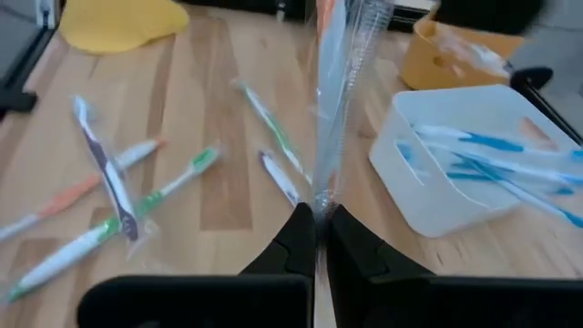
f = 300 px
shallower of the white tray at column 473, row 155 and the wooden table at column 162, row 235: The wooden table.
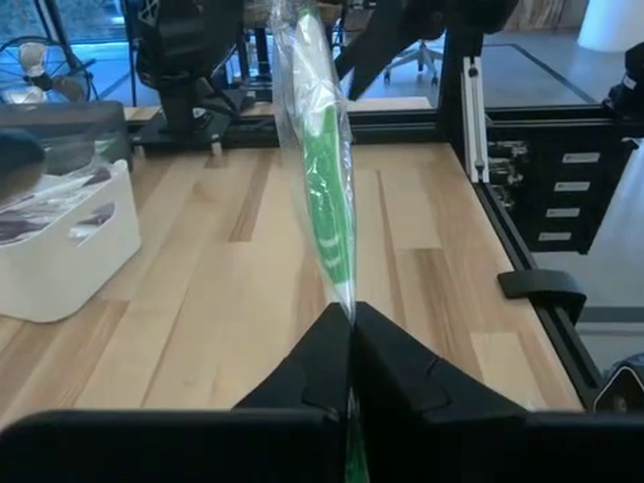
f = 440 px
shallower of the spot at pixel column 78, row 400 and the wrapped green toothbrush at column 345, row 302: The wrapped green toothbrush at column 345, row 302.
